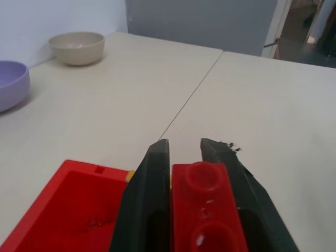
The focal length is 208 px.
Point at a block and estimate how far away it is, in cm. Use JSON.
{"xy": [210, 212], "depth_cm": 5.6}
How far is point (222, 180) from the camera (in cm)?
6.3
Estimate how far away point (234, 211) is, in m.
0.057
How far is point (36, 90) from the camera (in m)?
0.420
